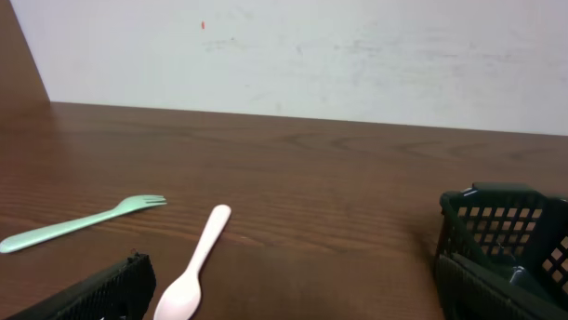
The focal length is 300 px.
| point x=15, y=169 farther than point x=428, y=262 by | 4.7 in. |
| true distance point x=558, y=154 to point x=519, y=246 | 13.6 in. |
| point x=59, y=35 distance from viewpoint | 22.7 in. |
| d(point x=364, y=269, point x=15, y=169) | 19.2 in. |
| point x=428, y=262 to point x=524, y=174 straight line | 11.3 in. |
